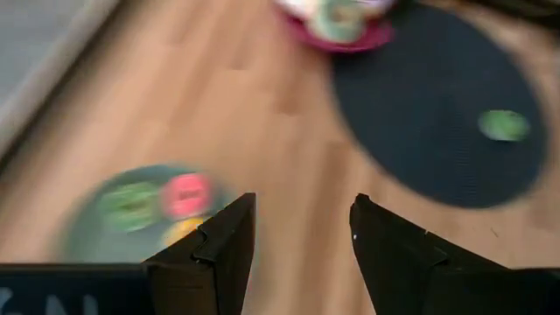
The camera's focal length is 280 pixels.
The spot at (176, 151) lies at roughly 0.34 m from the camera.
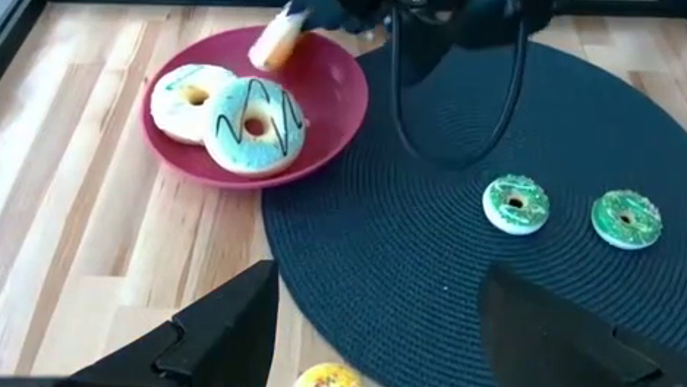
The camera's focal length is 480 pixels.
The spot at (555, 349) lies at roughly 0.07 m from the camera.
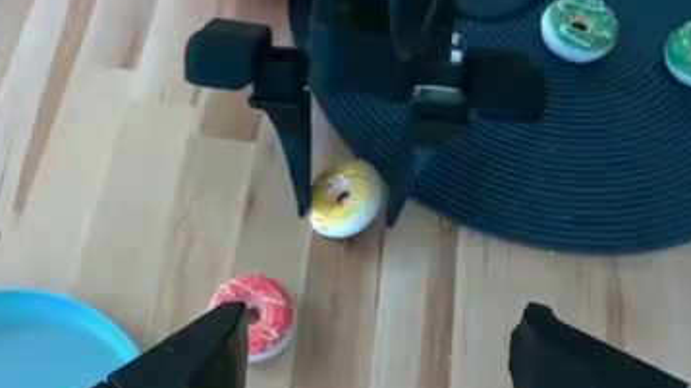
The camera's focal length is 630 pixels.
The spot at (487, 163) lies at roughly 0.40 m from the camera.
